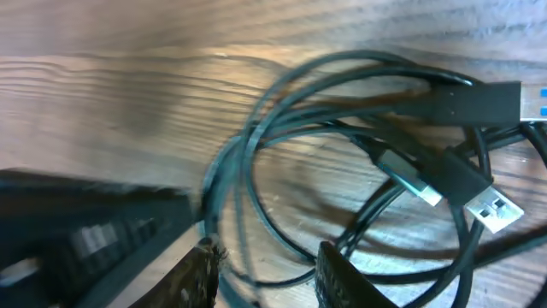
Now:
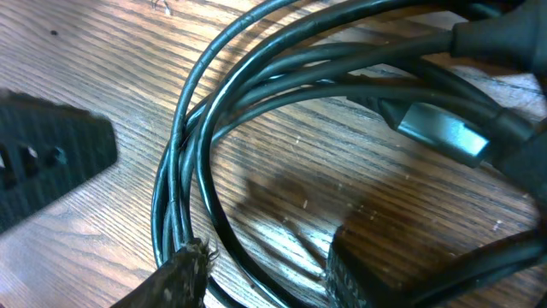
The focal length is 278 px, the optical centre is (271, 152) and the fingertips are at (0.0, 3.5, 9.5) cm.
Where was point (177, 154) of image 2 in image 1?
[210, 186]
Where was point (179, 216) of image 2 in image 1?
[206, 228]
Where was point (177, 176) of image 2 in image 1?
[210, 198]
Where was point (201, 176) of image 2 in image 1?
[235, 192]
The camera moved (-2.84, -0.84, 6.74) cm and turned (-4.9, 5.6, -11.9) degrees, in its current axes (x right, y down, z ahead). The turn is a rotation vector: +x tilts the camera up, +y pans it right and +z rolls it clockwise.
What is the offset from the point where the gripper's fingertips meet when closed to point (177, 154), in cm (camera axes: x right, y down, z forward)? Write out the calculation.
Match in image 1: (210, 186)
Lens distortion: small
Without the rotation = (210, 186) rotated by (4.9, -5.6, 11.9) degrees = (178, 146)
Shift in y = 146 - 154 = -8 px, too small to triangulate
Depth by eye ≈ 10.6 cm
Right of the camera = (x - centre x) × depth / focal length = (177 - 271) × 10.6 / 278 = -3.6 cm
Down from the camera = (y - centre y) × depth / focal length = (154 - 152) × 10.6 / 278 = 0.1 cm
From the fingertips = (right, down, depth) - fingertips = (-3.6, 0.1, 10.6) - (0.0, 3.5, 9.5) = (-3.6, -3.4, 1.1) cm
Is that point where the fingertips would close? no
